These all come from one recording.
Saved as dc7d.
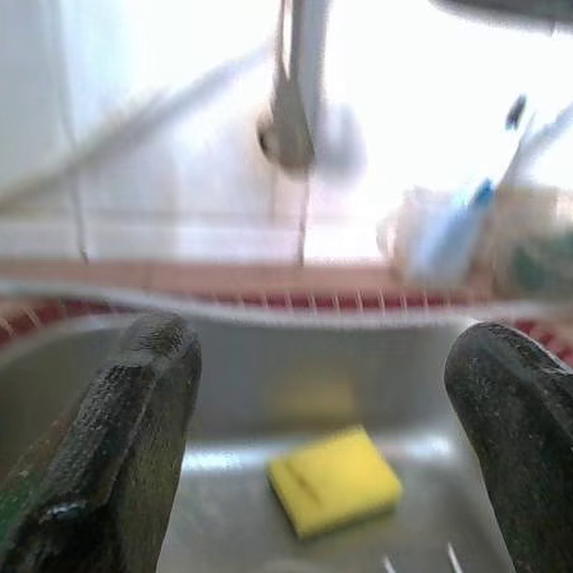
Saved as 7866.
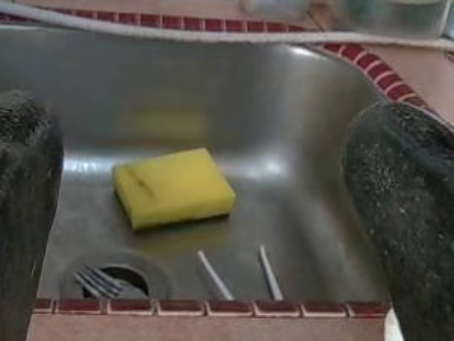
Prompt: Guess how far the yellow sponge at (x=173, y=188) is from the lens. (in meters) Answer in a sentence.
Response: The scene depth at the yellow sponge at (x=173, y=188) is 0.539 m.

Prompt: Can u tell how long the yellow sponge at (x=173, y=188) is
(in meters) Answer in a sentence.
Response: The estimate for the length of the yellow sponge at (x=173, y=188) is 0.100 m.

